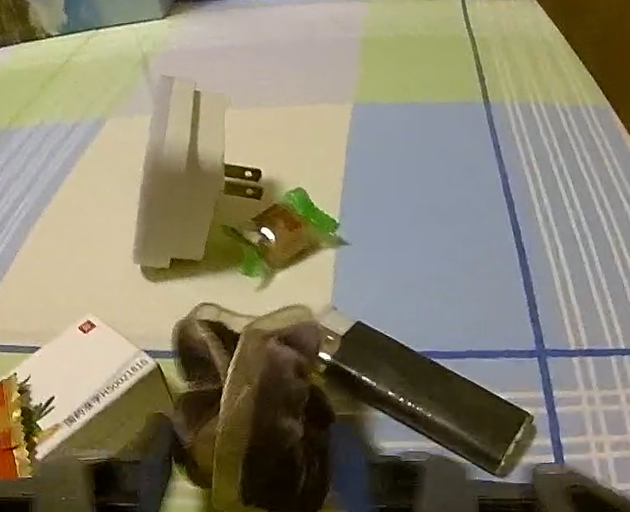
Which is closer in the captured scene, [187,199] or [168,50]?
[187,199]

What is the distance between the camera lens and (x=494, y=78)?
0.36m

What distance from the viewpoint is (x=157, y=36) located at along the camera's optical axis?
0.45m

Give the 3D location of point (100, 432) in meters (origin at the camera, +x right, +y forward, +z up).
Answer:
(-0.064, 0.175, -0.054)

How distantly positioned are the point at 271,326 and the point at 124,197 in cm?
17.8

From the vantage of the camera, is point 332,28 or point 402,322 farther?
point 332,28

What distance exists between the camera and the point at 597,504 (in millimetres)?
77

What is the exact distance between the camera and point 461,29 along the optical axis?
41.8 cm

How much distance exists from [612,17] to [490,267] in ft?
1.59

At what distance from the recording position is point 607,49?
0.59 meters

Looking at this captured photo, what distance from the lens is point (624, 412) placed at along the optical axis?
0.618 ft

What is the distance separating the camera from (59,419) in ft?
0.55

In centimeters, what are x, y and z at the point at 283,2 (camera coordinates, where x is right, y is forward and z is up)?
(-2.3, 48.0, 20.9)

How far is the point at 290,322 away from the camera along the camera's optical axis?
0.15 m

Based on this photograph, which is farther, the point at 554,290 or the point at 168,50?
the point at 168,50

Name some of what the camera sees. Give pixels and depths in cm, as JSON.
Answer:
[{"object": "dark scrunchie", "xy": [262, 421], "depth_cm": 12.8}]

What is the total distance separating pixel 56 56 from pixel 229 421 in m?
0.42

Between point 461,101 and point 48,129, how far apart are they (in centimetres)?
25.1
